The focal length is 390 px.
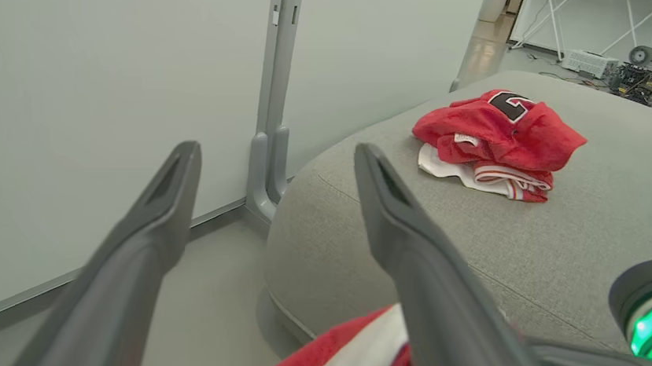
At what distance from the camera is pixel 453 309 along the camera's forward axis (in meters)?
0.068

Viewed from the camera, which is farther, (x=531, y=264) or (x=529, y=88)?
(x=529, y=88)

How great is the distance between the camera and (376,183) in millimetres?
93

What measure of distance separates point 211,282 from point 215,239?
118 millimetres

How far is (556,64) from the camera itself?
3.510 meters

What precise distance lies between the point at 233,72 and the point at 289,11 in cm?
16.5

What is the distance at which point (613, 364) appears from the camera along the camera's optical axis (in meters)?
0.124

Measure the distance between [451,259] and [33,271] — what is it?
0.653m

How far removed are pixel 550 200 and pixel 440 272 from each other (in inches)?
19.67

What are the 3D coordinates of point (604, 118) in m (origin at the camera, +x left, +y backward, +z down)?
(-0.566, -0.841, -0.135)

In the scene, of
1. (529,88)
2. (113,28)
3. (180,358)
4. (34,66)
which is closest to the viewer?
(34,66)

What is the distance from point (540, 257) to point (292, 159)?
593 mm

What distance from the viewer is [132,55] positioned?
0.488 meters

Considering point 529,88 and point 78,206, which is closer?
point 78,206

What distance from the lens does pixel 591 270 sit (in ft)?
1.391

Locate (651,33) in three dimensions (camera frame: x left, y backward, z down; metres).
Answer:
(-2.465, -3.043, -1.138)

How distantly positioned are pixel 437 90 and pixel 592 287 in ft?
3.627

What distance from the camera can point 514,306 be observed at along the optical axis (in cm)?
40.9

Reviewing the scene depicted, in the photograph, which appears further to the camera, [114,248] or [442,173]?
[442,173]

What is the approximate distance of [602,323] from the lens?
15.31 inches

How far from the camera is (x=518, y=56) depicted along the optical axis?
3623 mm

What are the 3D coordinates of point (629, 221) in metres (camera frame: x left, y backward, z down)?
(-0.357, -0.503, 0.043)

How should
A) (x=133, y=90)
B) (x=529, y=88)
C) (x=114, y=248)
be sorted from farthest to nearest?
(x=529, y=88) > (x=133, y=90) > (x=114, y=248)
